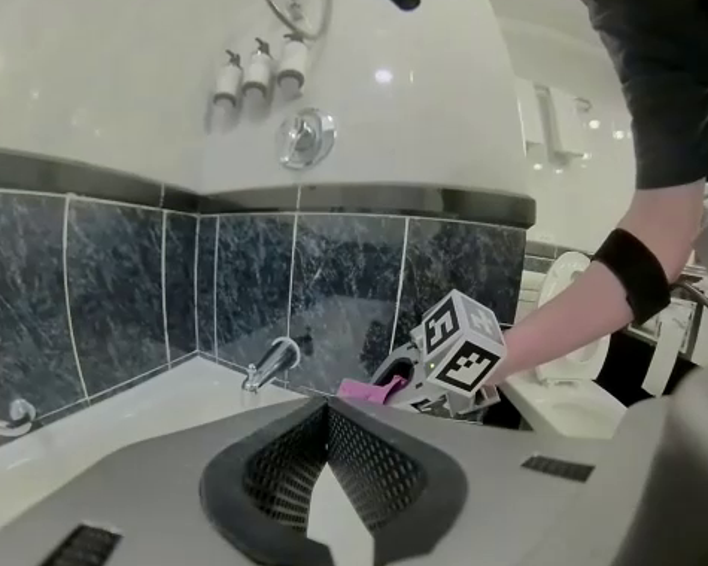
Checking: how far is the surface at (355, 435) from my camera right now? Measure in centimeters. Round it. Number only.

8

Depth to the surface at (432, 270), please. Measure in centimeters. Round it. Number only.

41

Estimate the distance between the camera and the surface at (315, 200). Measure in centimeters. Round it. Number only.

44

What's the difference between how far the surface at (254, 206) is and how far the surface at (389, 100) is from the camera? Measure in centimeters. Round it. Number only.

8

